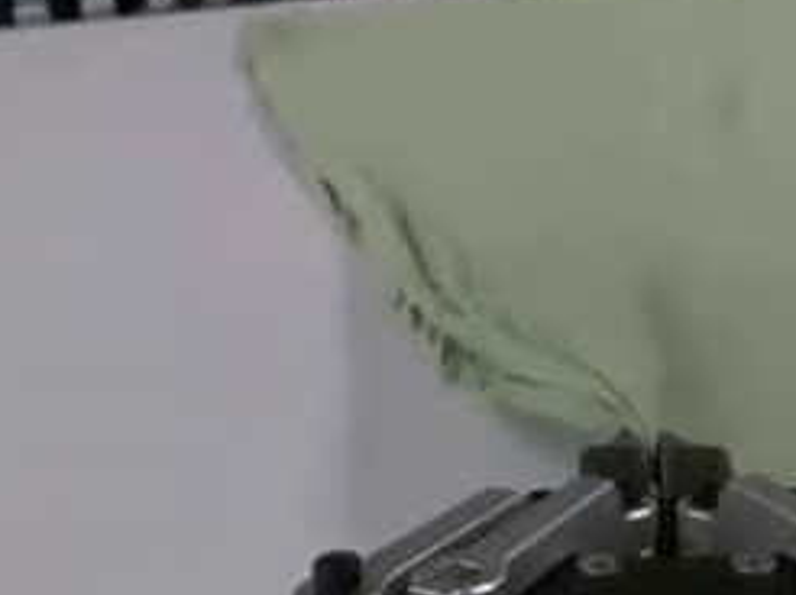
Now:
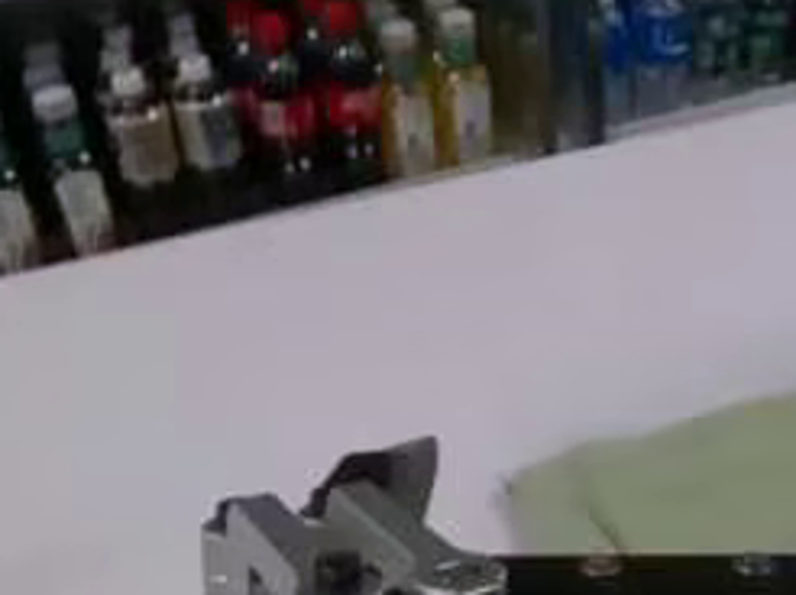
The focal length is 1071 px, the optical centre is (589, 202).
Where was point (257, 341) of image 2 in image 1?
[125, 74]
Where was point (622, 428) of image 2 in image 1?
[350, 131]
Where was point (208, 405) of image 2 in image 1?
[77, 103]
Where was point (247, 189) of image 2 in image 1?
hidden
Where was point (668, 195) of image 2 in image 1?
[464, 17]
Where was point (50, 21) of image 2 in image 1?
out of view
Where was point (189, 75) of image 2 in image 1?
out of view
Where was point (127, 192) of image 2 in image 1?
hidden
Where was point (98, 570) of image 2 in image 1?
out of view
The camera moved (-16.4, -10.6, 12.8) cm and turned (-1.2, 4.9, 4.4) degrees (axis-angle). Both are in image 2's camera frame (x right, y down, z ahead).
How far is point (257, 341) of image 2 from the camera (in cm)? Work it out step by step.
In image 1: (125, 74)
Lens distortion: small
Corrected for the turn = (125, 74) rotated by (1.2, -4.9, -4.4) degrees = (1, 86)
Disparity in x = 1 - 257 = -256 px
Pixels from centre = 1 - 589 = -588 px
Depth = (focal length · move right - pixels from centre · move ahead) / disparity = (1071 · (-16.4) - (-588) · 12.8) / (-256) = (-17564.4 - (-7526.4)) / (-256) = -10038 / (-256) = 39.2 cm
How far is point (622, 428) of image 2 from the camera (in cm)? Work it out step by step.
In image 1: (350, 131)
Lens distortion: small
Corrected for the turn = (350, 131) rotated by (1.2, -4.9, -4.4) degrees = (246, 129)
Disparity in x = 246 - 622 = -376 px
Pixels from centre = 246 - 589 = -343 px
Depth = (focal length · move right - pixels from centre · move ahead) / disparity = (1071 · (-16.4) - (-343) · 12.8) / (-376) = (-17564.4 - (-4390.4)) / (-376) = -13174 / (-376) = 35.0 cm
